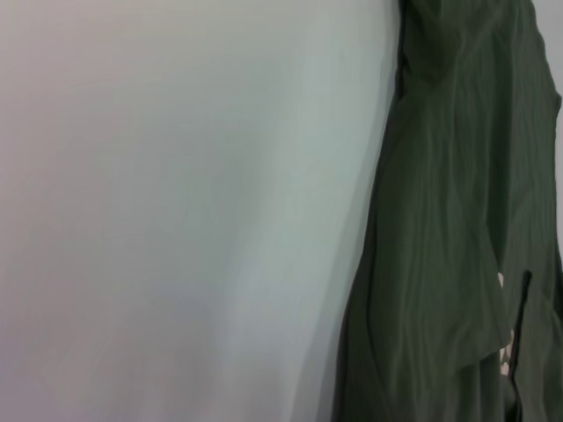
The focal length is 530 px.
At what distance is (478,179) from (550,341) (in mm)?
216

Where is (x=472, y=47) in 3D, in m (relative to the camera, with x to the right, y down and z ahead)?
(0.148, -0.126, 0.407)

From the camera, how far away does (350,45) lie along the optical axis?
0.890 feet

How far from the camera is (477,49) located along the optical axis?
42.4 cm

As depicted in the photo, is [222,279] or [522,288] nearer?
[222,279]

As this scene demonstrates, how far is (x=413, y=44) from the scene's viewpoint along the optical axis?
32.1 centimetres

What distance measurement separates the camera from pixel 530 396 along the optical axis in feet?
1.46

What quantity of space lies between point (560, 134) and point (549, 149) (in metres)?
0.16

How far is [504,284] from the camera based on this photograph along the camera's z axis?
17.05 inches

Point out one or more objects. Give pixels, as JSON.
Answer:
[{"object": "shirt", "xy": [449, 221]}]

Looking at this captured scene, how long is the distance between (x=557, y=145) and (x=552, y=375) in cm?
41.5

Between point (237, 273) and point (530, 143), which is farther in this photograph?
point (530, 143)

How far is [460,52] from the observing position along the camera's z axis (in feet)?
1.25

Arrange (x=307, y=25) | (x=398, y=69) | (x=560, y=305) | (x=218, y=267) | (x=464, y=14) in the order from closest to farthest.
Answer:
(x=218, y=267) → (x=307, y=25) → (x=398, y=69) → (x=464, y=14) → (x=560, y=305)

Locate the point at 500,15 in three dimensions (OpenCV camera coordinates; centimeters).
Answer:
(21.5, -19.1, 51.7)

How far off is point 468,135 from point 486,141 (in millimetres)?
52

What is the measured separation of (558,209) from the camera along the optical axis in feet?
2.43

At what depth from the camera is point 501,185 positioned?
1.436ft
